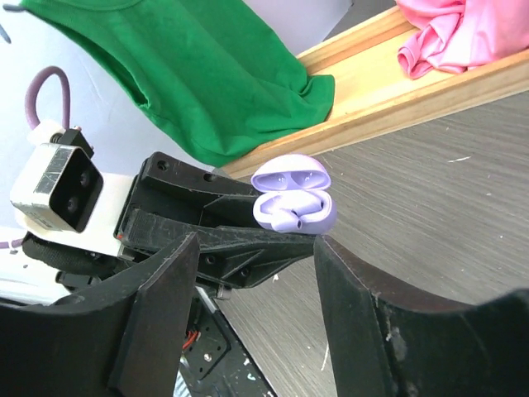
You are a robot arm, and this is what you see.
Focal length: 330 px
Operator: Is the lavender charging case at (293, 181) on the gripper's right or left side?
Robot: Right.
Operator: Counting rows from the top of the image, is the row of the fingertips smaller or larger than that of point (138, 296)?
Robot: Smaller.
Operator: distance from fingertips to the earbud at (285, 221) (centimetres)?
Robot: 3.7cm.
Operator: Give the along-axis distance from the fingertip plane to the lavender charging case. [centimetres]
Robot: 4.8cm.
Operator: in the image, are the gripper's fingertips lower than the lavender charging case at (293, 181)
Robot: Yes.
